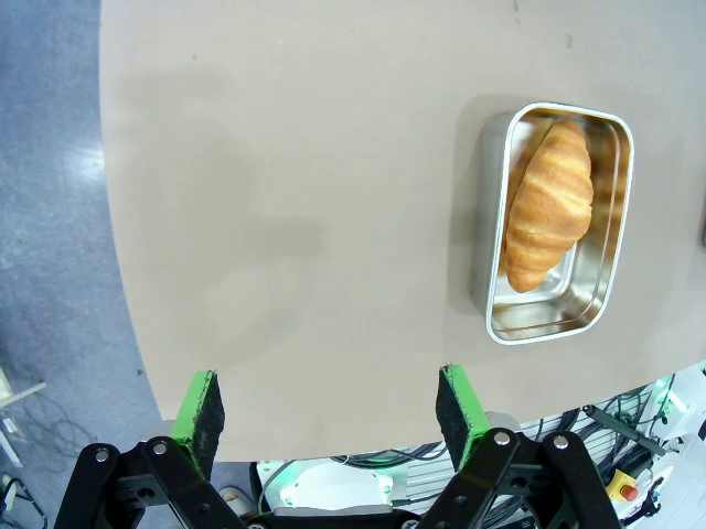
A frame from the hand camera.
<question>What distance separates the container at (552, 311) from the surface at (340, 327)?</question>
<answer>~20.4 centimeters</answer>
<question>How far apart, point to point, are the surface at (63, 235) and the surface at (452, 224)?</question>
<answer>~128.6 centimeters</answer>
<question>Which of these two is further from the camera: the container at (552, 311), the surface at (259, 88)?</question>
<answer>the container at (552, 311)</answer>
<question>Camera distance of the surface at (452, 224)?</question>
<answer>~31.7 centimeters</answer>
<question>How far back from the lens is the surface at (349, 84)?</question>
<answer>~26.4 centimeters</answer>
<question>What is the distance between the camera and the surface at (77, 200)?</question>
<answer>~104.6 centimeters</answer>
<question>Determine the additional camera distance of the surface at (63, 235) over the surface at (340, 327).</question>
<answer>~73.9 centimeters</answer>
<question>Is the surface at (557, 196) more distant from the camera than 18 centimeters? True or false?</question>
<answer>true</answer>
